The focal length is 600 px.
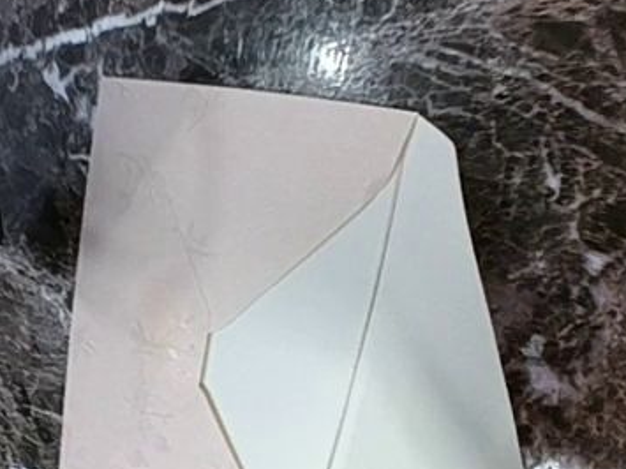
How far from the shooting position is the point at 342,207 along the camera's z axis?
0.157 m

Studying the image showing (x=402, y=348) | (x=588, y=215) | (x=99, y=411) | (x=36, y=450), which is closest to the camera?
(x=588, y=215)

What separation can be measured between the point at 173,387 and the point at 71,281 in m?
0.058

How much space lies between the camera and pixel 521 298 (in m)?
0.139

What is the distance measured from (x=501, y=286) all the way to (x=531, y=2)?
0.223 ft

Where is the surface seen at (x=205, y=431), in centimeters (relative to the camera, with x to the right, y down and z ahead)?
(-3.3, 6.2, 18.2)

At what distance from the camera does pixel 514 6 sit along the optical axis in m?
0.134

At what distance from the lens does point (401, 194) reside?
15.0 cm

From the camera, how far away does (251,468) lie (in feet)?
0.574

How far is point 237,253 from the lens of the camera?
17.1 centimetres

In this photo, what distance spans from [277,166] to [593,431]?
107 mm

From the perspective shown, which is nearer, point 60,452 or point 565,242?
point 565,242

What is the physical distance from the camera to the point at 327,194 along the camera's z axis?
0.159 meters

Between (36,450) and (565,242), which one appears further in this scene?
(36,450)

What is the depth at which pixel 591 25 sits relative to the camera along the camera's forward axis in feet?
0.414

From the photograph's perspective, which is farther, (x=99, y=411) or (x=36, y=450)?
(x=36, y=450)

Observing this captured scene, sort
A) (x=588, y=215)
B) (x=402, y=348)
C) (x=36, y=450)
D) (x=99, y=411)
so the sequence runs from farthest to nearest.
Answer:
(x=36, y=450) → (x=99, y=411) → (x=402, y=348) → (x=588, y=215)

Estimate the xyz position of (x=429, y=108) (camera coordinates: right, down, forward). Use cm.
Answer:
(2.9, -3.1, 14.6)

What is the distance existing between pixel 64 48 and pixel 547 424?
20.0 cm

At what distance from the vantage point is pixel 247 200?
0.168 meters

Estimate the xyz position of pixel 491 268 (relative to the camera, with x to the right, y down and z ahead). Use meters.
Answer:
(0.043, 0.008, 0.142)
